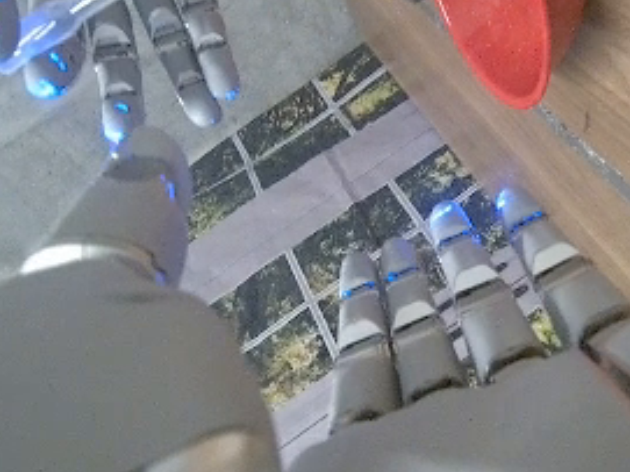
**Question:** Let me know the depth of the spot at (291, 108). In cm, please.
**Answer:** 111.1

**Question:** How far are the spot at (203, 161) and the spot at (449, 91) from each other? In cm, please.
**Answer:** 60.7

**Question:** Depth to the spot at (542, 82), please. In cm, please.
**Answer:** 29.1

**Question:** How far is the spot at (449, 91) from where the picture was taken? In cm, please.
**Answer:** 67.7

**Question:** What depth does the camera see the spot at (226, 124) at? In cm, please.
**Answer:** 113.8

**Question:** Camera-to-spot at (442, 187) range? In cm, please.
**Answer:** 79.5

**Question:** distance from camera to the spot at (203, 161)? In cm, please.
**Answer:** 113.9

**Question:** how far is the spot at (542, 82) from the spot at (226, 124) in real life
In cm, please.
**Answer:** 90.7

